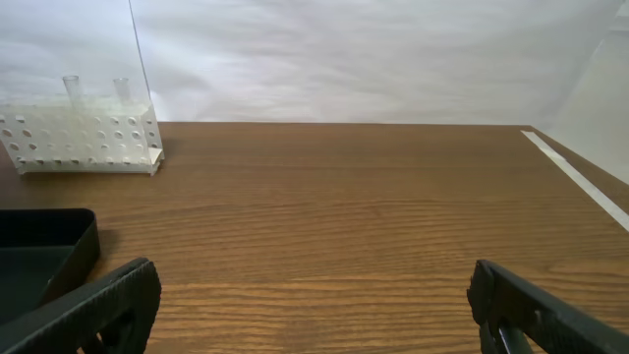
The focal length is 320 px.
Left or right of the claw is the tray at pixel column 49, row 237?
Left.
Distance the end effector must still advance to draw level with the tray? [centimeters] A rough figure will do. Don't use digits.
Fifteen centimetres.
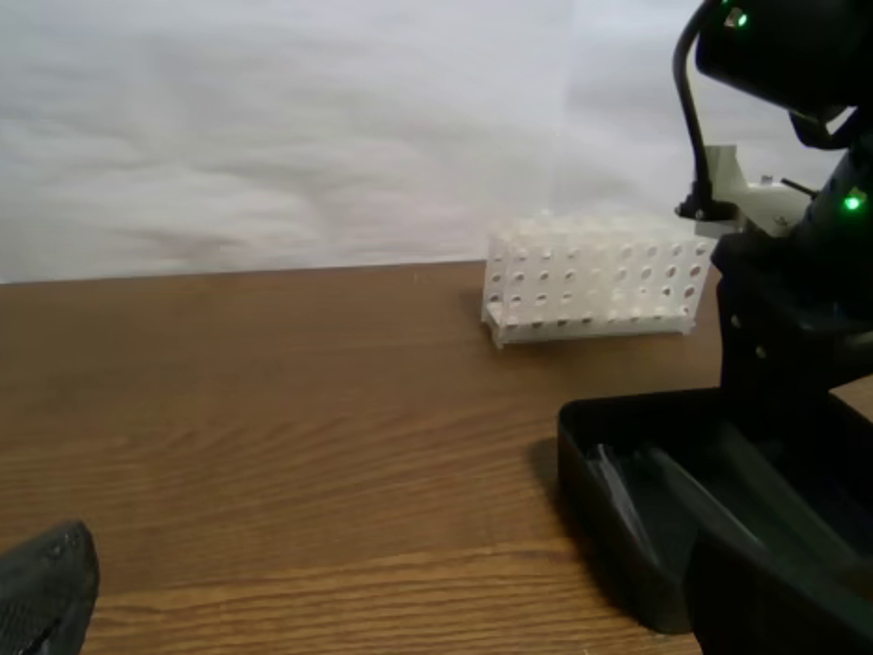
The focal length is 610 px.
Left or right of the claw is the black tray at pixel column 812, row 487?
Right.
Distance the end effector must still advance to draw level with the black tray? [centimeters] A rough figure will do. Don't use digits.
Twenty-two centimetres.
